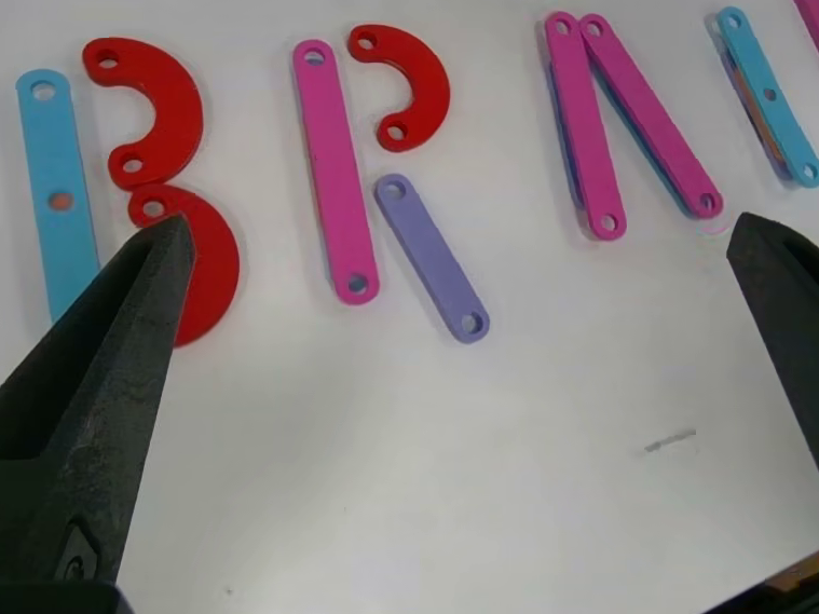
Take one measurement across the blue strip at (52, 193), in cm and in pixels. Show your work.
Real size ≈ 2.0 cm
Edges: (33, 197), (85, 189)
Apparent size = sqrt((85 - 33)^2 + (197 - 189)^2) = 53 px
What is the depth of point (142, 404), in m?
0.10
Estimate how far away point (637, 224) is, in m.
0.37
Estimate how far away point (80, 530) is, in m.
0.08
